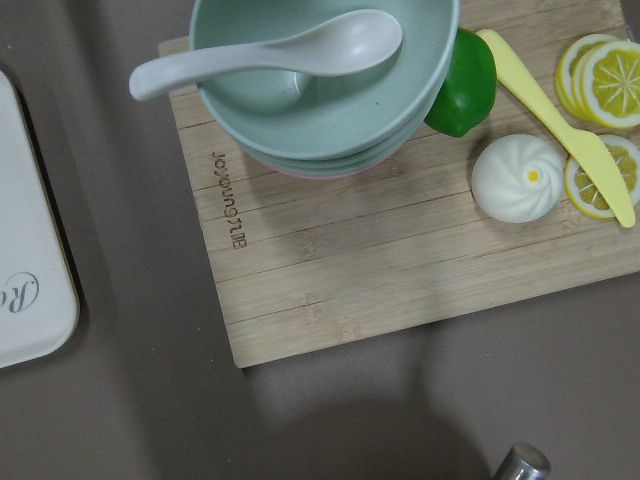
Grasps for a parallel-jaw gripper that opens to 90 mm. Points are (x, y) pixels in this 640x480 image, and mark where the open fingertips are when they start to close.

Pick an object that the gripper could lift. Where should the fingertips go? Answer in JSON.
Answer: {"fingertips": [[496, 123], [522, 236]]}

